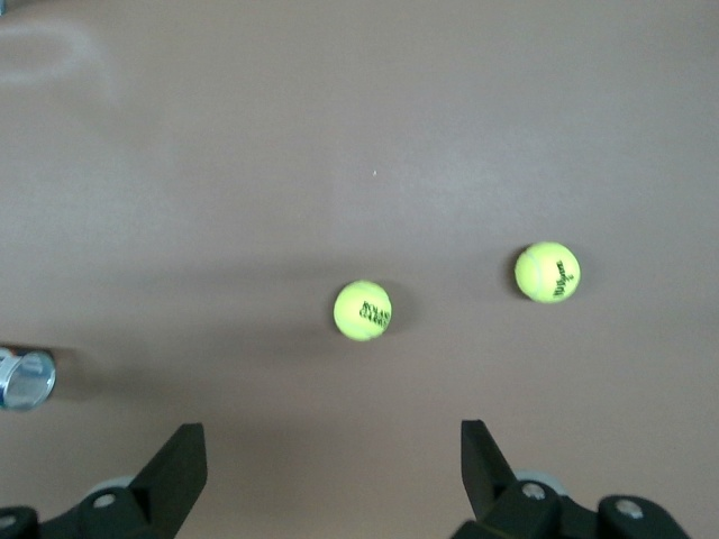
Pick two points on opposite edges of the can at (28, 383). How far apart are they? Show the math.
Real size ≈ 8.1 cm
Edges: (28, 348), (28, 410)
Apparent size = 410 - 348 = 62 px
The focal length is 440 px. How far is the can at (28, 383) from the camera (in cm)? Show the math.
Depth = focal length * real size / apparent size = 440 * 8.1 / 62 = 57.5 cm
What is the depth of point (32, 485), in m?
0.617
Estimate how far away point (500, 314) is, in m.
0.536
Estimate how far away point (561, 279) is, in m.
0.464
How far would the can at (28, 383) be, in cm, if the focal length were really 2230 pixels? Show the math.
Depth = focal length * real size / apparent size = 2230 * 8.1 / 62 = 291.3 cm
